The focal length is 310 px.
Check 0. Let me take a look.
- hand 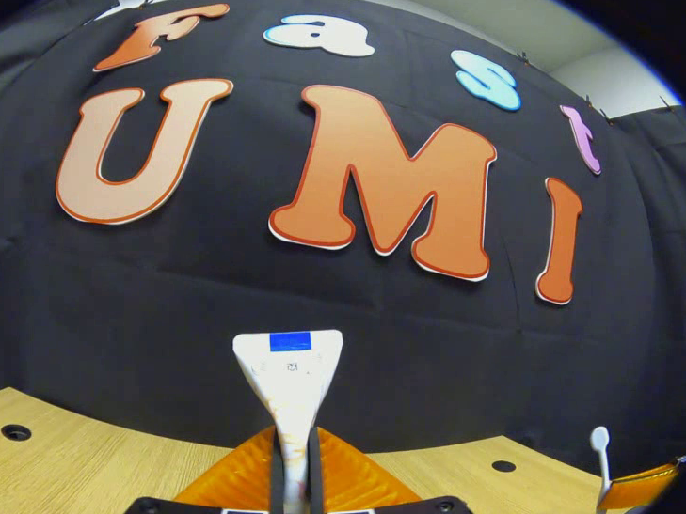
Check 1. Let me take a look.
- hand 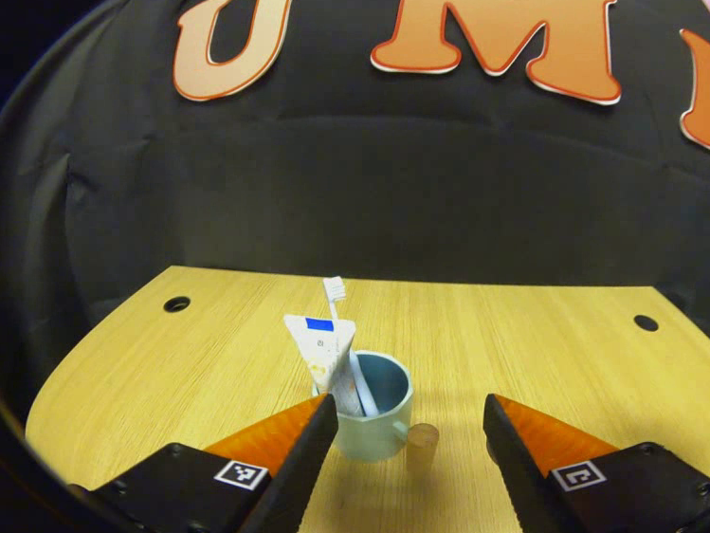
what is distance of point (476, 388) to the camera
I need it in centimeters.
33.2cm
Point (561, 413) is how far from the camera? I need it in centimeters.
26.2cm
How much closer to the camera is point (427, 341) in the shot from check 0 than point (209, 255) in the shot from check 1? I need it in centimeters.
12.8cm
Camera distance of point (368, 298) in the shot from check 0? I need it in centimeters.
48.8cm
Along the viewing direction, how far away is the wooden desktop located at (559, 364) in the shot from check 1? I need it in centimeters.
33.9cm
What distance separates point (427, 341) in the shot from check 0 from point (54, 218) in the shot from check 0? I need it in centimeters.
72.9cm
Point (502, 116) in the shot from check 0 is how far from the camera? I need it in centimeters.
66.5cm
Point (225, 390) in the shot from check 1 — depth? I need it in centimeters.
35.4cm
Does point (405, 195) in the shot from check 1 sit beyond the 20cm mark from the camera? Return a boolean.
True
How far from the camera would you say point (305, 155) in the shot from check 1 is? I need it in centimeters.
46.5cm
